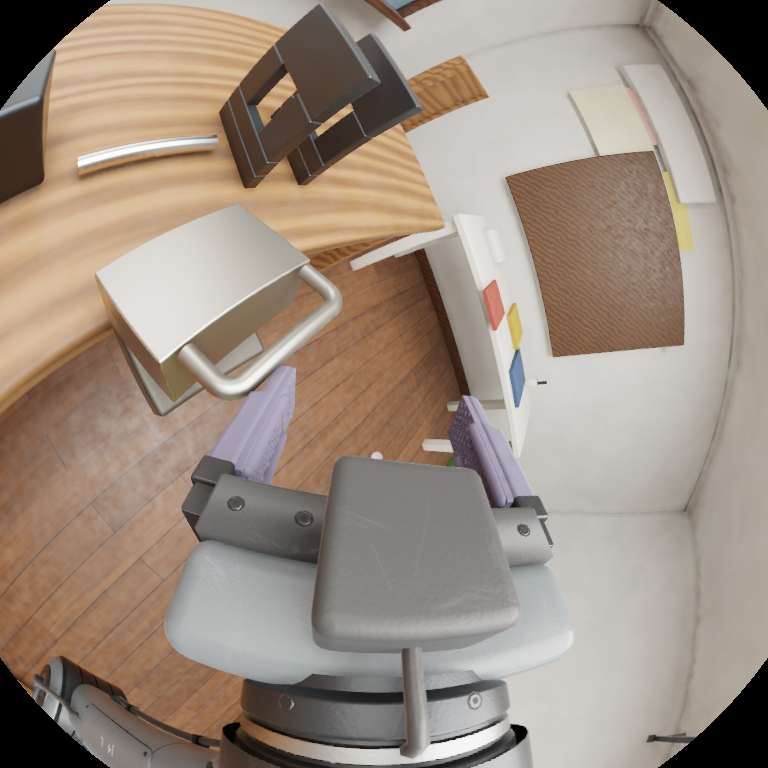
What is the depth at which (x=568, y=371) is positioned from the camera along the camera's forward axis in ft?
6.563

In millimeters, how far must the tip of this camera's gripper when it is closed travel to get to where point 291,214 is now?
340

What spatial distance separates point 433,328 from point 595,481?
7.686ft

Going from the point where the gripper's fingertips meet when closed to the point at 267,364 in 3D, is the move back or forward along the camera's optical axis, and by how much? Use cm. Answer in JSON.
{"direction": "back", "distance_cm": 2.2}

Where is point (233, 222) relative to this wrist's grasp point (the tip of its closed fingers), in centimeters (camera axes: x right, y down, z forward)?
(-10.9, -13.2, 1.2)

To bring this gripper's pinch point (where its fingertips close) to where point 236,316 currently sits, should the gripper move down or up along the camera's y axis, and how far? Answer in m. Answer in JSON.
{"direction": "up", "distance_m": 0.052}

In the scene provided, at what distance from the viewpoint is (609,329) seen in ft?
5.237

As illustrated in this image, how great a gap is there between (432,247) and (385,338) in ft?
3.143

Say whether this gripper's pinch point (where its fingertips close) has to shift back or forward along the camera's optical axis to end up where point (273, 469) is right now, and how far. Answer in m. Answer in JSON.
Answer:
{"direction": "back", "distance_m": 0.045}

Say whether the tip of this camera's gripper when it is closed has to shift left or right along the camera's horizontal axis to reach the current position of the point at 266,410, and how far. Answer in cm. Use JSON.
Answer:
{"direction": "left", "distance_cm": 4.4}

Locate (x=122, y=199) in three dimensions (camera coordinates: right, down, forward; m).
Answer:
(-0.273, -0.193, 0.160)

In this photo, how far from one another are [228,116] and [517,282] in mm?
2113

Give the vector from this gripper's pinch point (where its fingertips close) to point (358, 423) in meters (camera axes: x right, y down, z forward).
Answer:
(-0.136, 0.206, 1.387)

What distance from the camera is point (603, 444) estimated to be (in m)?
2.079

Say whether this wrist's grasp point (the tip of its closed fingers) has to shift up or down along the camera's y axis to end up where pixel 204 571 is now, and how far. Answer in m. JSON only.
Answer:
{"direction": "down", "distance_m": 0.028}

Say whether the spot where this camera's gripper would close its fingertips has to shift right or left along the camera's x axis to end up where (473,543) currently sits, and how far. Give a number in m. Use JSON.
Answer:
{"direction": "right", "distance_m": 0.019}

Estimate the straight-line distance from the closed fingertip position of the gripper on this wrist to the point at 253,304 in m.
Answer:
0.102

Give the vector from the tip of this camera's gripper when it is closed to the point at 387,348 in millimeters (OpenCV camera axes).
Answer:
(26, -236, 1642)

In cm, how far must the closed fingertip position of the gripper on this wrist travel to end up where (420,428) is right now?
193.4

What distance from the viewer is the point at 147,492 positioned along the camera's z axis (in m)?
0.683
